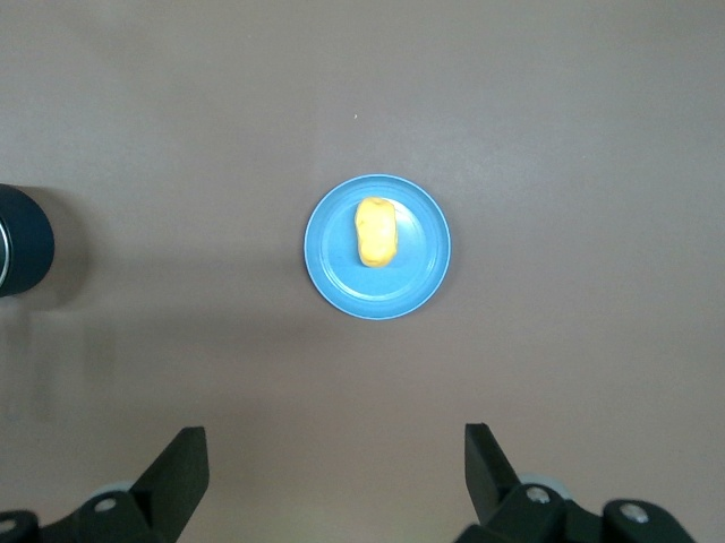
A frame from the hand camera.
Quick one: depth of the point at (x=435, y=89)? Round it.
58 centimetres
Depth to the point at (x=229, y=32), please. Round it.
57 centimetres
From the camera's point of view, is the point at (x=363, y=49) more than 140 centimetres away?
no
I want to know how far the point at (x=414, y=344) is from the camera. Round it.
63 centimetres
